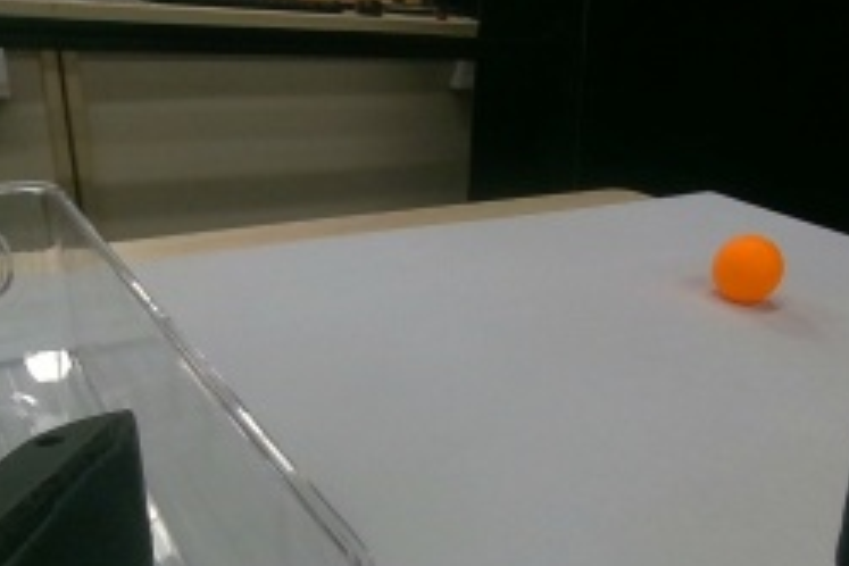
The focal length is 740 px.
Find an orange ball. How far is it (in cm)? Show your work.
Pixel: (748, 264)
Opposite edges: (748, 236), (748, 305)
Size in the image = 305 - 236 = 69 px
True size ≈ 4.0 cm
Depth = focal length · true size / size in the image = 740 · 4.0 / 69 = 42.9 cm
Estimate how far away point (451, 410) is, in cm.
31.0
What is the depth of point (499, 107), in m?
1.481
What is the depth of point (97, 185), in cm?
143.9
